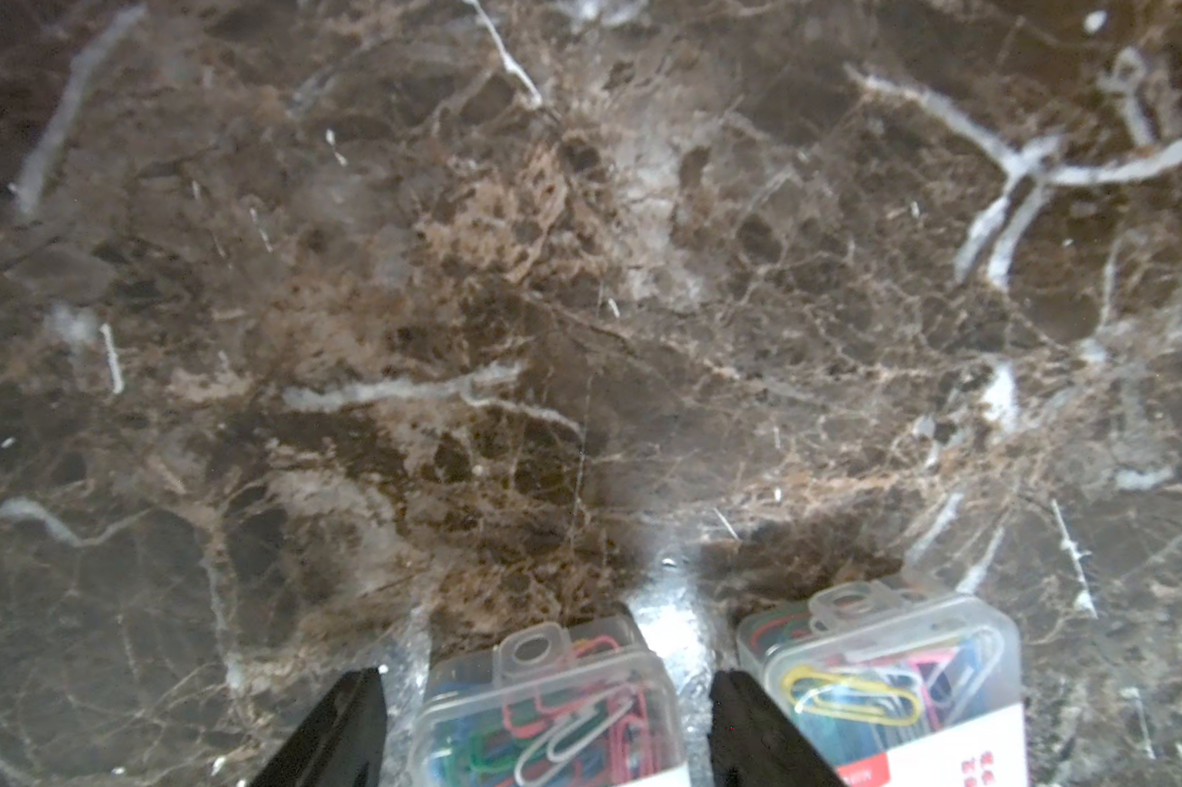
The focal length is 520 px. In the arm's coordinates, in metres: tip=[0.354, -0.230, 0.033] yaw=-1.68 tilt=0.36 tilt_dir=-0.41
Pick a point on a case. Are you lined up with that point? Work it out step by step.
Case: pixel (555, 748)
Spot straight below the gripper: (542, 679)
Gap right in the picture ≈ 0.001 m
Gap up in the picture ≈ -0.012 m
Picture right, in the arm's axes = (cos(yaw), sin(yaw)) = (cos(-1.68), sin(-1.68)) = (-0.109, -0.994)
Picture up, in the arm's axes = (-sin(yaw), cos(yaw)) = (0.994, -0.109)
Move = gap right × picture right + gap up × picture up = 0.001 × (-0.109, -0.994) + (-0.012) × (0.994, -0.109) = (-0.012, 0.000) m
Target = tip + move = (0.354, -0.230) + (-0.012, 0.000) = (0.342, -0.230) m
Distance to move = √((-0.012)² + 0.000²) = 0.012 m
Lined up (within 0.02 m)? 0.012 < 0.02, so yes
